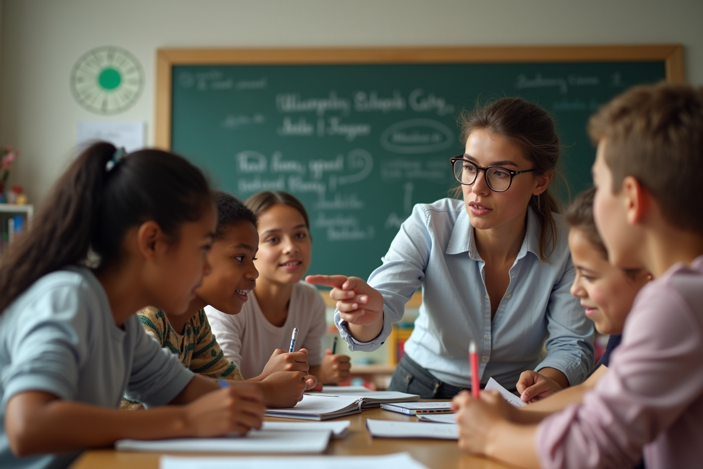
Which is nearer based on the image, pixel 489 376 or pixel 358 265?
pixel 489 376

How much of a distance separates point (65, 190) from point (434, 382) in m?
1.27

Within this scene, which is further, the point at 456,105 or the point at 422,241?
the point at 456,105

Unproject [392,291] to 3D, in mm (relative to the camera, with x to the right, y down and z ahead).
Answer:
(119, 165, 1833)

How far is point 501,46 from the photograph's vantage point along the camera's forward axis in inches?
160

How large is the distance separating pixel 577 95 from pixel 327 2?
1.72m

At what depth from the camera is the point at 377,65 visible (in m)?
4.08

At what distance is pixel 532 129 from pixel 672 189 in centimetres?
99

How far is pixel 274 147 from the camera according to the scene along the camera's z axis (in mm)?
4098

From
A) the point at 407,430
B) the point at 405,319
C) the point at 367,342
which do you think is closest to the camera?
the point at 407,430

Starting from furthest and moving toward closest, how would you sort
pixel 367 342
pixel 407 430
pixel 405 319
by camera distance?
pixel 405 319 > pixel 367 342 > pixel 407 430

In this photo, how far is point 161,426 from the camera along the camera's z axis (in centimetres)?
94

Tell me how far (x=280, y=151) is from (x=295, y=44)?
700mm

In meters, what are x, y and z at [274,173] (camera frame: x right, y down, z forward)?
(-0.50, -0.39, 4.08)

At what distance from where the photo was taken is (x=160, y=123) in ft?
13.3

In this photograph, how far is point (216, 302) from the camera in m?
1.77

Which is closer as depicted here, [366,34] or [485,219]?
[485,219]

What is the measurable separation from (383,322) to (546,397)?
22.8 inches

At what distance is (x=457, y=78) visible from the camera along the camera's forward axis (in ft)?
13.3

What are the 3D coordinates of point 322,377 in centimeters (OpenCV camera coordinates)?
(-10, 51, 226)

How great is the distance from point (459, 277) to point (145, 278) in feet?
3.51

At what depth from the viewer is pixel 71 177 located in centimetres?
110

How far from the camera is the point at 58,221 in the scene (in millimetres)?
1069
